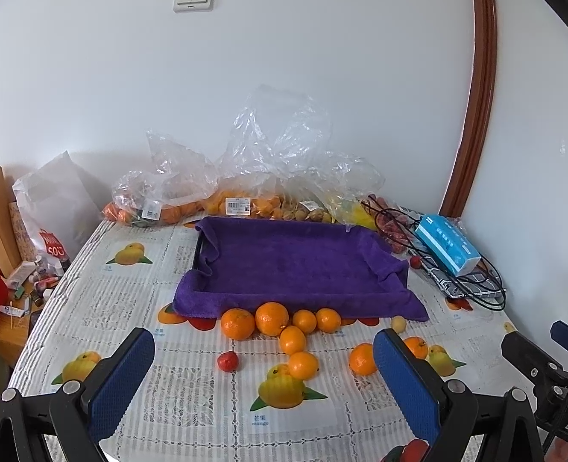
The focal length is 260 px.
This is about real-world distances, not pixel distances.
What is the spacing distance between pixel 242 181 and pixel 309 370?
14.82 inches

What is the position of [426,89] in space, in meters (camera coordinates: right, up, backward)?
(0.399, 0.400, -0.578)

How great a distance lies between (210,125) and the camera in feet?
1.88

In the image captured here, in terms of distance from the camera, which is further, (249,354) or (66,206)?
(66,206)

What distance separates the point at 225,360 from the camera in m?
0.26

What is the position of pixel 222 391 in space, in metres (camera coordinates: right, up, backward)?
(-0.065, -0.173, -0.241)

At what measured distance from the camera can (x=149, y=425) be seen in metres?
0.18

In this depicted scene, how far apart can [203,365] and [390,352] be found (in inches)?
9.70

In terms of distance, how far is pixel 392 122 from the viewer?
62.4 cm

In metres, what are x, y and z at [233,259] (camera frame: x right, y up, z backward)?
(-0.086, -0.048, -0.443)

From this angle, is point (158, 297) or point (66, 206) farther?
point (66, 206)

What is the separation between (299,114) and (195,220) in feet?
1.02

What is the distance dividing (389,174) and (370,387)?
0.59 meters

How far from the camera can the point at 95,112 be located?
0.49m

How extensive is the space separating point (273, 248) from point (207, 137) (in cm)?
32.1

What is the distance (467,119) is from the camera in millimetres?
613

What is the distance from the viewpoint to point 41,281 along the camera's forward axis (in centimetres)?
47.8

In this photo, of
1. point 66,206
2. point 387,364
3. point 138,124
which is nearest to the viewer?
point 387,364

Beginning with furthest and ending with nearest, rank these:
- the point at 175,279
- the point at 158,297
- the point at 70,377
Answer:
the point at 175,279 > the point at 158,297 > the point at 70,377

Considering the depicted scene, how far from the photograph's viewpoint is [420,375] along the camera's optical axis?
72mm

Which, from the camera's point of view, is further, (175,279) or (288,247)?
(288,247)

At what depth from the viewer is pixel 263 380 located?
26.4cm

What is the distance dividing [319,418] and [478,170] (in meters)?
0.80
